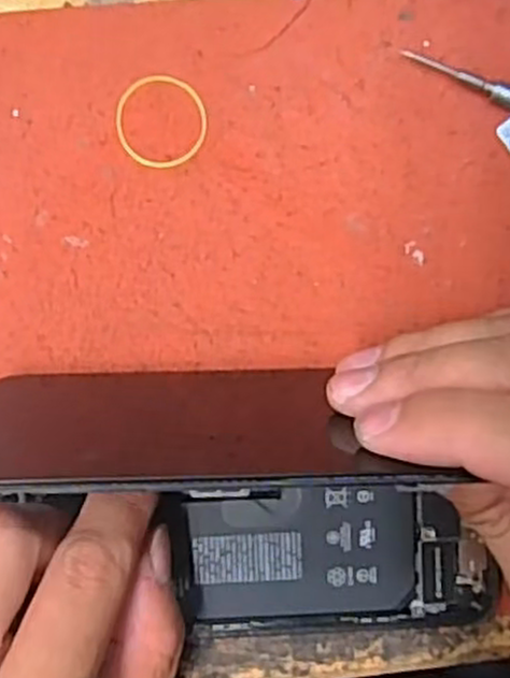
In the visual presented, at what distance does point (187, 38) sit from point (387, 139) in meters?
0.071

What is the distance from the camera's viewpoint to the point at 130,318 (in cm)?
26.2

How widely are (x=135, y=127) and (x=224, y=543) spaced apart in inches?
5.27

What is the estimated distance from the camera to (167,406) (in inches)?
10.67

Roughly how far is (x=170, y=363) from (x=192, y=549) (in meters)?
0.058

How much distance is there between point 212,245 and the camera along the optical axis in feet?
0.860

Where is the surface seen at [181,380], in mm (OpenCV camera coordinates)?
(-24, 13, 266)

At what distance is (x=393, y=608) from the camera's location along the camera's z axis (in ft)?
0.857

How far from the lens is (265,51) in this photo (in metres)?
0.259

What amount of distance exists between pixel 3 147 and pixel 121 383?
83 millimetres

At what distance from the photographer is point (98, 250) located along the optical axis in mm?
261

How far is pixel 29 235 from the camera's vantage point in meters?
0.260

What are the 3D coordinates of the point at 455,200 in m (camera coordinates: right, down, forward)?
(0.065, -0.045, 0.263)

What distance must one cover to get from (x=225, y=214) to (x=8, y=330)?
0.078 metres

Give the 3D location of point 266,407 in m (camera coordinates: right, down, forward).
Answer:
(0.004, 0.023, 0.273)

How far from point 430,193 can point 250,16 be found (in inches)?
3.18

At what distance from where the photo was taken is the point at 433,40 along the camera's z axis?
261 mm

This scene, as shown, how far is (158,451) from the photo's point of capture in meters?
0.280
